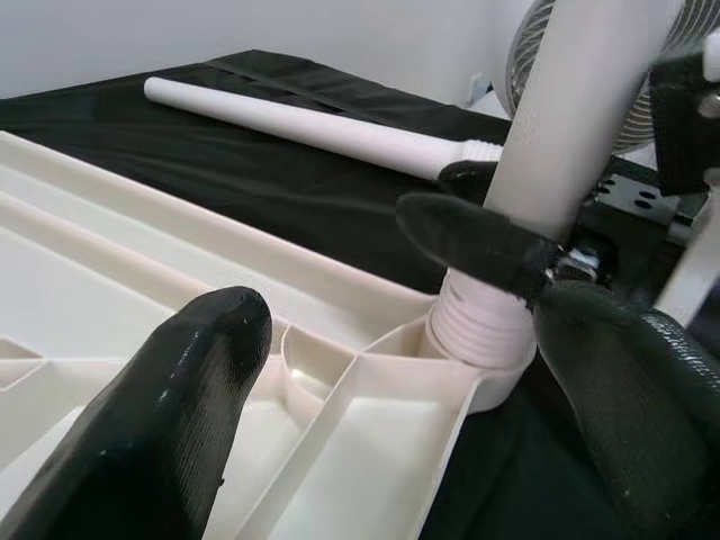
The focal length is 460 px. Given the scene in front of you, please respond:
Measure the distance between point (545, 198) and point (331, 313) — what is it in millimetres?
129

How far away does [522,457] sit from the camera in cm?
19.1

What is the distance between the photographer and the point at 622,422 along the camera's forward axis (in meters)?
0.072

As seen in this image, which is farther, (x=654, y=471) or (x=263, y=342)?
(x=263, y=342)

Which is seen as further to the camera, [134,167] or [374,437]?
[134,167]

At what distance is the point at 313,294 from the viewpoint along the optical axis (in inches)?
9.96

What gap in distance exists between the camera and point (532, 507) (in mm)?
175

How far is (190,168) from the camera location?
355mm

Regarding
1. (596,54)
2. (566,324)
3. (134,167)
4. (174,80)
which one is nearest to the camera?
(566,324)

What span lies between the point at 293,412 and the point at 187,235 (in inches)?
5.48

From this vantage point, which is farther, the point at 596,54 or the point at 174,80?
the point at 174,80

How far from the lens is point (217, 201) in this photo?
31.9cm

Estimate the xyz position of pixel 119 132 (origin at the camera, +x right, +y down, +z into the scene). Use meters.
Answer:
(-0.210, -0.117, 0.394)

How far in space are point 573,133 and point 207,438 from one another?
0.140 m

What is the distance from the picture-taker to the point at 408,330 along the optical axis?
0.711ft

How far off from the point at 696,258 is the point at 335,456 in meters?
0.147

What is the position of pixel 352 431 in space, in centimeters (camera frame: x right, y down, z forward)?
(-0.4, 6.7, 18.7)

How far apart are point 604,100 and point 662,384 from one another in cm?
10.9

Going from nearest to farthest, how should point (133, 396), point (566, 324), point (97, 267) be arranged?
1. point (133, 396)
2. point (566, 324)
3. point (97, 267)

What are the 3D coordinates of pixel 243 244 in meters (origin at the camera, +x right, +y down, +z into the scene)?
(-0.068, -0.013, 0.263)

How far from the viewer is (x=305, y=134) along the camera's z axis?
1.303 feet

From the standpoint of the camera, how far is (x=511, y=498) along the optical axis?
177 millimetres

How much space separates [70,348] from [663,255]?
250 millimetres
